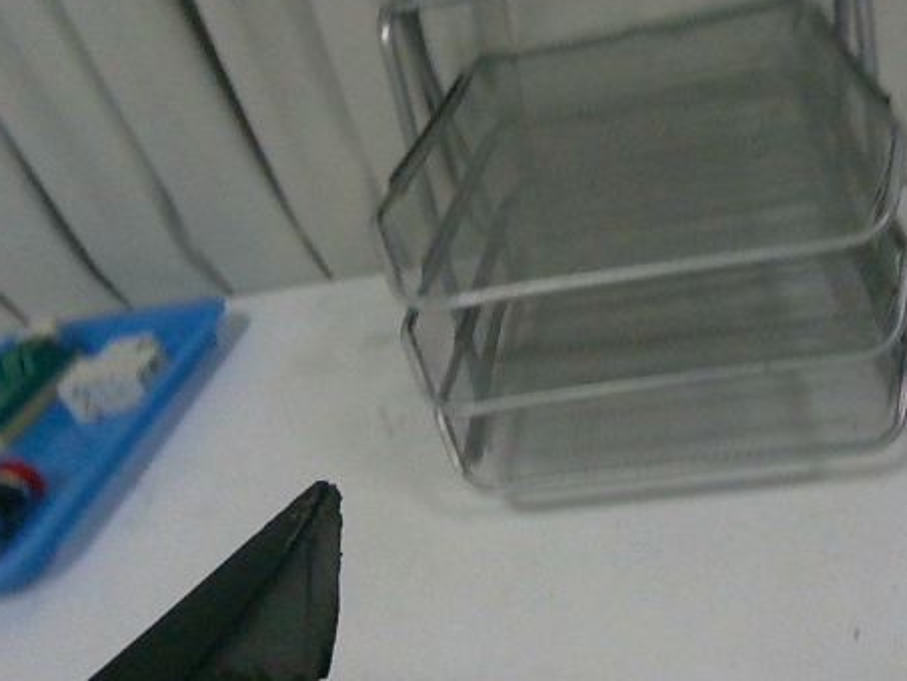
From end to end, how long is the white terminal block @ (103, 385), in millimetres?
87

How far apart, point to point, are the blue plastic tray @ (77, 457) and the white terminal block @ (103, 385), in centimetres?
6.1

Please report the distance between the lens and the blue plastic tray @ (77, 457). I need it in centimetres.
61.5

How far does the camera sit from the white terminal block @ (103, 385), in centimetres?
64.6

